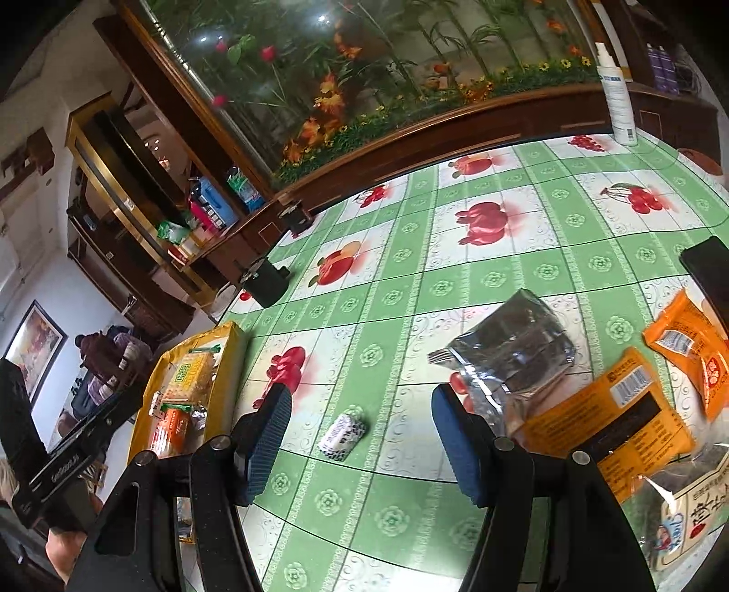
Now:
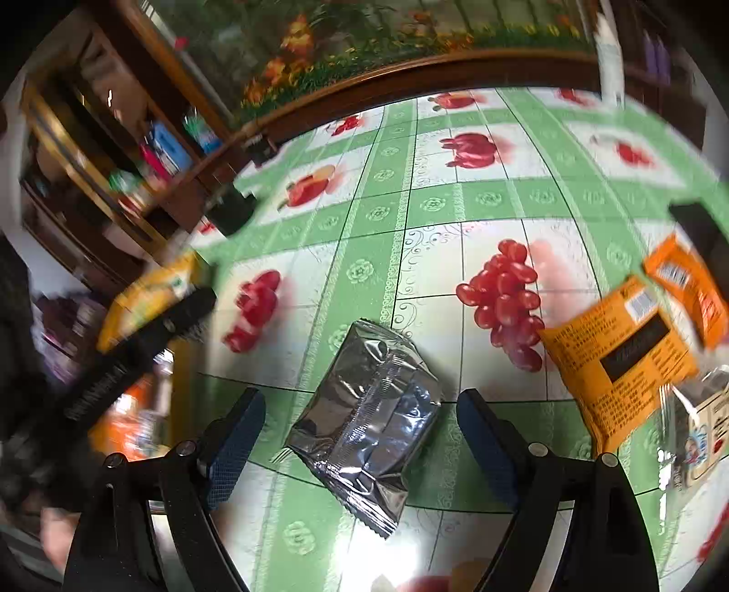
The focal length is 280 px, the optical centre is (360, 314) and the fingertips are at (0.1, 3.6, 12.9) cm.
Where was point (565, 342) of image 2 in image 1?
[539, 434]
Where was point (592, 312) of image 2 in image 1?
[573, 400]
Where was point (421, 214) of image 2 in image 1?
[429, 299]
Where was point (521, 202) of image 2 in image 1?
[524, 280]
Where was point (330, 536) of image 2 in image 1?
[320, 577]
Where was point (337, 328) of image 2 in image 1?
[347, 407]
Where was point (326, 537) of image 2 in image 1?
[317, 577]
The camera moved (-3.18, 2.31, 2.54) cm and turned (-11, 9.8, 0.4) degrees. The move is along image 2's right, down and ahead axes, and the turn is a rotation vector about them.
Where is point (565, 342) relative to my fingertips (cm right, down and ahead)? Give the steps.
In image 1: (539, 434)
Lens distortion: too large to triangulate
Estimated depth ≈ 11.4 cm
Right of the camera ≈ 10.4 cm
Down from the camera ≈ 1.4 cm
Offset = (right, down, depth) - fingertips = (10.4, 1.4, 11.4) - (0.1, 3.6, 12.9) = (10.3, -2.2, -1.5) cm
Between the fingers? no
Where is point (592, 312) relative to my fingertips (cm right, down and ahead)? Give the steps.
In image 1: (573, 400)
Lens distortion: too large to triangulate
Estimated depth ≈ 11.2 cm
Right of the camera ≈ 12.5 cm
Down from the camera ≈ -0.1 cm
Offset = (right, down, depth) - fingertips = (12.5, -0.1, 11.2) - (0.1, 3.6, 12.9) = (12.4, -3.7, -1.7) cm
Between the fingers? no
